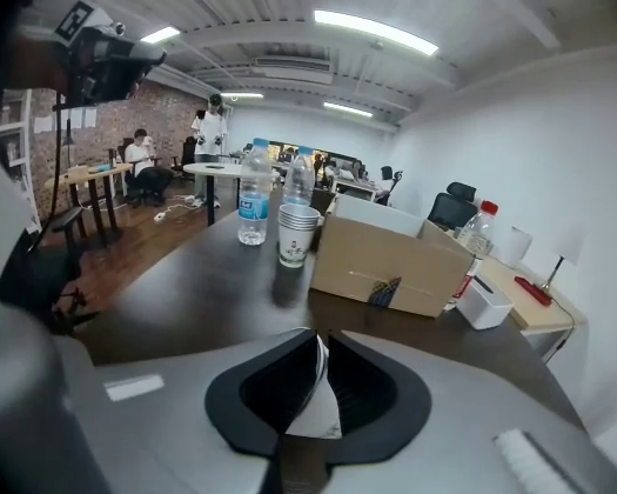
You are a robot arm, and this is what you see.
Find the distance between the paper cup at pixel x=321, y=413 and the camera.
13.2 centimeters
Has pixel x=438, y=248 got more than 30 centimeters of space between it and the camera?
no
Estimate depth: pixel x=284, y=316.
23.5 centimeters
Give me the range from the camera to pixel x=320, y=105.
375.3 centimeters
